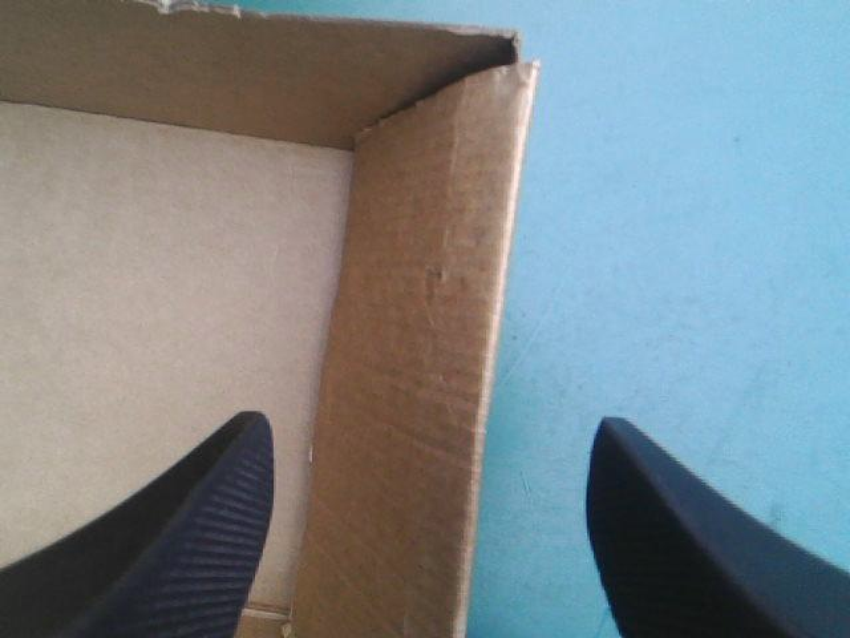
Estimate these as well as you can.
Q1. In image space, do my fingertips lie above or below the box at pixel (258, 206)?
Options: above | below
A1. below

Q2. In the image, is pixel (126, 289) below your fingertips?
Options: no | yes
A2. no

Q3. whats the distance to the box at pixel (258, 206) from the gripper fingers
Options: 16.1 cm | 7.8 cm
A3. 16.1 cm

